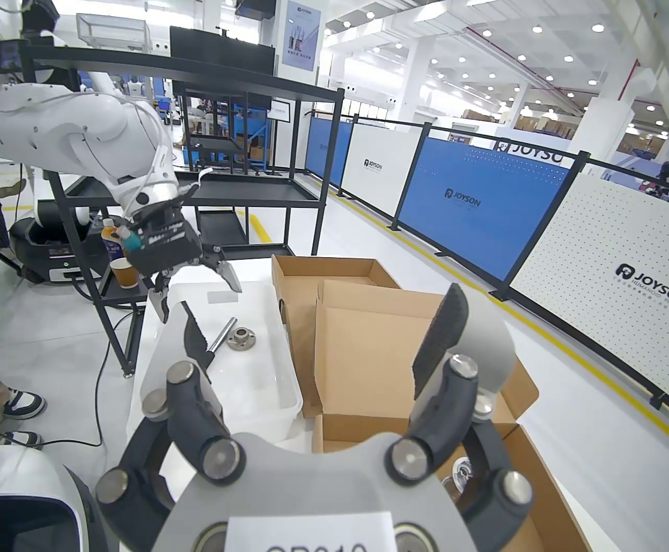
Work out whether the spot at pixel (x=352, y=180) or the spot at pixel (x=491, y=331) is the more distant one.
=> The spot at pixel (x=352, y=180)
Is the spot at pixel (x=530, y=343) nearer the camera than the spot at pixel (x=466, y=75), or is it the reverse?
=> The spot at pixel (x=530, y=343)
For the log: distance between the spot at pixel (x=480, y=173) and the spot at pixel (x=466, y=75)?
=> 4.31 meters
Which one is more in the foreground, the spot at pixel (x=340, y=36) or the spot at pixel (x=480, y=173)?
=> The spot at pixel (x=480, y=173)
